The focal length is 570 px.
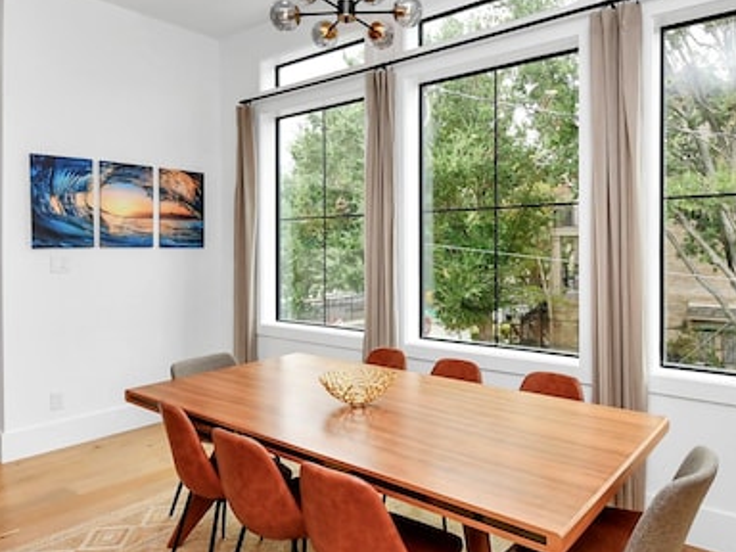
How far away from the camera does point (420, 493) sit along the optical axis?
1651 millimetres

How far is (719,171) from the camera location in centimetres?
284

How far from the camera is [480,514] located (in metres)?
1.53

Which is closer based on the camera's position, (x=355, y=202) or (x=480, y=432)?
(x=480, y=432)

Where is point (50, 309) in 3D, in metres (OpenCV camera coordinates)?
(-2.33, 0.23, 4.34)

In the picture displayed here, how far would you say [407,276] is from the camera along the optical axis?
402 cm

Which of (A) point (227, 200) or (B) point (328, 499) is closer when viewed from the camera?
(B) point (328, 499)

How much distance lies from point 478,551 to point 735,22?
278 centimetres

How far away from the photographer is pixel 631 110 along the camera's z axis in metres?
2.81

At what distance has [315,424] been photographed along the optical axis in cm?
225

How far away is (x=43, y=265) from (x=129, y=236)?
686 mm

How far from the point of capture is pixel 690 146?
9.57 feet

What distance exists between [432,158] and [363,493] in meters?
2.82

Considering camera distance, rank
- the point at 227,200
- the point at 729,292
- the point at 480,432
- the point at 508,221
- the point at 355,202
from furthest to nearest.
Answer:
1. the point at 227,200
2. the point at 355,202
3. the point at 508,221
4. the point at 729,292
5. the point at 480,432

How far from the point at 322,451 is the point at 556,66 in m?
2.67

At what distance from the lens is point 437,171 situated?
3995mm

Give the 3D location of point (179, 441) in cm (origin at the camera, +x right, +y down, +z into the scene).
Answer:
(-74, 65, 236)

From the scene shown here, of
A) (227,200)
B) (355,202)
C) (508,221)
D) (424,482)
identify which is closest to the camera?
(424,482)

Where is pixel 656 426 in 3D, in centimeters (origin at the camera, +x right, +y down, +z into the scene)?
(106, 55, 212)

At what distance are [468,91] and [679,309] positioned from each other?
1.90 metres

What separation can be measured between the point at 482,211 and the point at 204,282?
111 inches

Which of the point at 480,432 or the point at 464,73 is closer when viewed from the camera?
the point at 480,432

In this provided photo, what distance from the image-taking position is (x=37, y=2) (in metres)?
4.08
